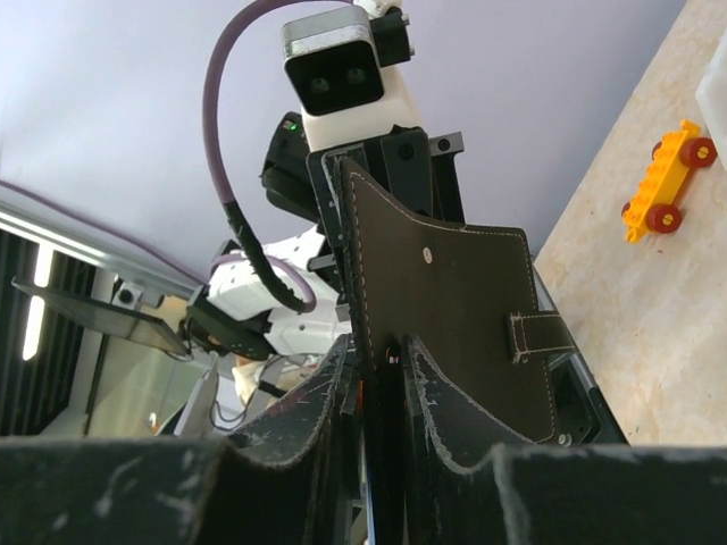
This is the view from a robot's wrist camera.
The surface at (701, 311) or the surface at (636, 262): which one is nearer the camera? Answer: The surface at (701, 311).
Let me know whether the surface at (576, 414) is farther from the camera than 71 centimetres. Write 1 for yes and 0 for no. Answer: 0
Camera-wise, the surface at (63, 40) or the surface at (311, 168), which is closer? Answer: The surface at (311, 168).
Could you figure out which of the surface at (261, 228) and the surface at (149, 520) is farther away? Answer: The surface at (261, 228).
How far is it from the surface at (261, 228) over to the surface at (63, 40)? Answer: 38.4 centimetres.
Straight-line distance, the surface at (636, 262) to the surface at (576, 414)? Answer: 16.2 centimetres.
